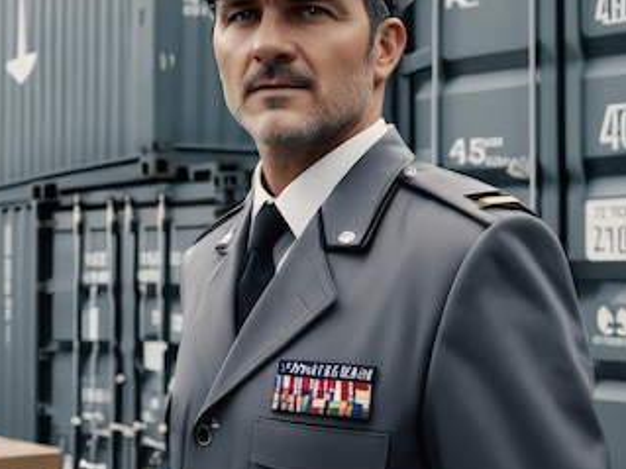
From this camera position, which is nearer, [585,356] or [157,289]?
[585,356]

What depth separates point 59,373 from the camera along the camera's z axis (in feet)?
24.5

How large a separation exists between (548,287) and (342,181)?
0.30 meters

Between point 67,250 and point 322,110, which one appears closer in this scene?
point 322,110

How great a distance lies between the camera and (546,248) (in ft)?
4.54

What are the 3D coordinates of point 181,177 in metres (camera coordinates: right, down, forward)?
(-0.74, -0.32, 6.61)

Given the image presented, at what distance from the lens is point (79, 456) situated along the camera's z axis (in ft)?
23.6

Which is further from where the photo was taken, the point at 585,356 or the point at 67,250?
the point at 67,250

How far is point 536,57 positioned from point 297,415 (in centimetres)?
338

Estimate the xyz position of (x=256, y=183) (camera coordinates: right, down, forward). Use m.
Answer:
(-0.08, -0.07, 1.62)

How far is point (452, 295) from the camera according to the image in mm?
1314

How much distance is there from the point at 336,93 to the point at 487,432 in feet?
1.42

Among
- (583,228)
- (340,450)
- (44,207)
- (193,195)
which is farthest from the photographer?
(44,207)

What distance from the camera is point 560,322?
1.34 m

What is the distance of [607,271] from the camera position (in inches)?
171

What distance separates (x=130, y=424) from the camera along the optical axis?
22.1 feet

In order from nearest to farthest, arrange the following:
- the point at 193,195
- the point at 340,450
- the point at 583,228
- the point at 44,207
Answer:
the point at 340,450 → the point at 583,228 → the point at 193,195 → the point at 44,207

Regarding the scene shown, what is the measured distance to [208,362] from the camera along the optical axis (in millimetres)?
1561

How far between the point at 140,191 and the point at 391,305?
5.59m

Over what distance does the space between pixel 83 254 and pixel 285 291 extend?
235 inches

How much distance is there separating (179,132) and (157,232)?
1.93ft

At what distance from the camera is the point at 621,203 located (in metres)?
4.34

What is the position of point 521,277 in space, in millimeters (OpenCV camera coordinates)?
(228, 47, 1332)
